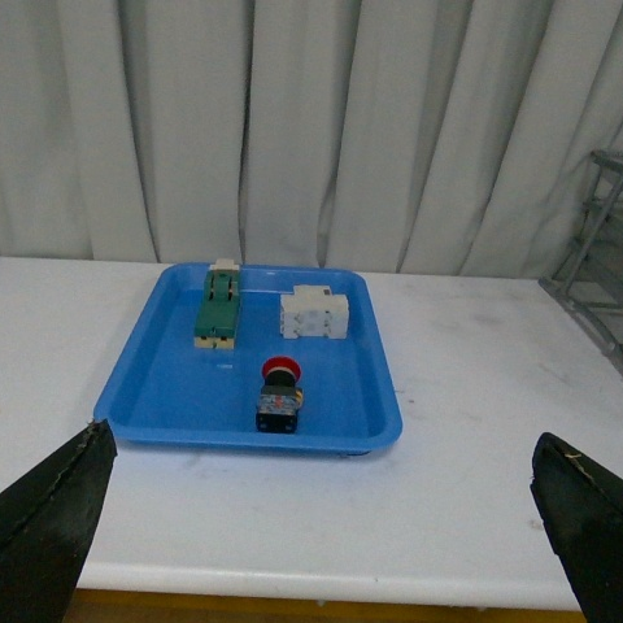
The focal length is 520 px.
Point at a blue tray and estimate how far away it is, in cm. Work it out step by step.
Position in the image: (166, 396)
Edge pixels: (124, 350), (386, 363)
Size in pixels = √((386 − 124)² + (363 − 350)²) = 262 px
True size ≈ 26.0 cm
Distance from the camera = focal length × true size ÷ size in pixels = 520 × 26.0 ÷ 262 = 51.6 cm
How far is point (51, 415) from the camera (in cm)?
48.3
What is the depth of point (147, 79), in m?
0.60
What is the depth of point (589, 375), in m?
0.56
